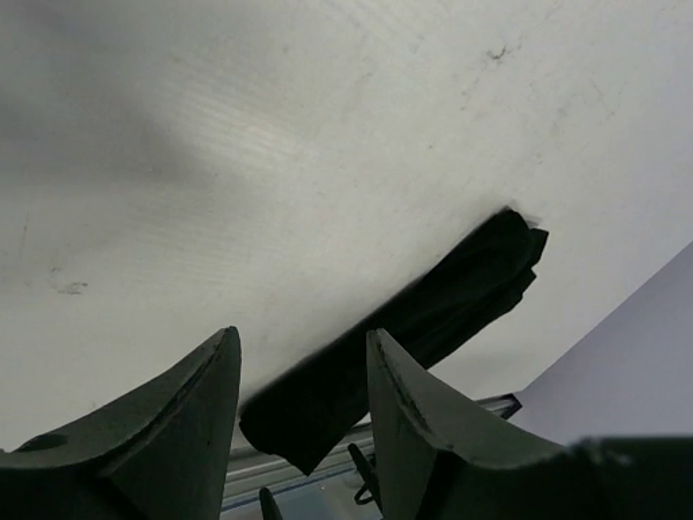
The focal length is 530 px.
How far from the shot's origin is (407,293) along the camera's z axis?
0.337 metres

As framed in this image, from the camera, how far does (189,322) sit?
23.1cm

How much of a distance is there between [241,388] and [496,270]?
0.173m

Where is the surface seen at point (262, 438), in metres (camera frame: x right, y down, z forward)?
(-0.052, 0.111, 0.325)

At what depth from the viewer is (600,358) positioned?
87.6 cm

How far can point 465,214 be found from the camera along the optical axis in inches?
12.08

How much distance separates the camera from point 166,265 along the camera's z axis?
0.198 meters

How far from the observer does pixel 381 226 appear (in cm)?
26.5

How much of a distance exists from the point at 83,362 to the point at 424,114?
0.173 metres

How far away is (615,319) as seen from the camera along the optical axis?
87.1 cm

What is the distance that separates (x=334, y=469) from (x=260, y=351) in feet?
1.096

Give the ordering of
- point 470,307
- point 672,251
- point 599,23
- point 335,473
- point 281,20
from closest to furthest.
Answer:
point 281,20, point 599,23, point 470,307, point 335,473, point 672,251

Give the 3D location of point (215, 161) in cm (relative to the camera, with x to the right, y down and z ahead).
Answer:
(-4.4, -3.3, 17.6)

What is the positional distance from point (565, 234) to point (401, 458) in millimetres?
391

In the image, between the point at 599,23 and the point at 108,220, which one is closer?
the point at 108,220

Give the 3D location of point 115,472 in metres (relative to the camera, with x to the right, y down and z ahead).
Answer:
(-0.027, 0.024, 0.059)

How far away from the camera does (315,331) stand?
306mm

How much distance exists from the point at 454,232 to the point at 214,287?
15.4 centimetres

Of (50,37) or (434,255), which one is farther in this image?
(434,255)

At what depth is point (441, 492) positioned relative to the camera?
2.35 inches

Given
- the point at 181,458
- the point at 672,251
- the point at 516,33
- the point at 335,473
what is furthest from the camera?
the point at 672,251

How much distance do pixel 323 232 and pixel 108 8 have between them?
5.26 inches

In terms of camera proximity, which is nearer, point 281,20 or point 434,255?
point 281,20
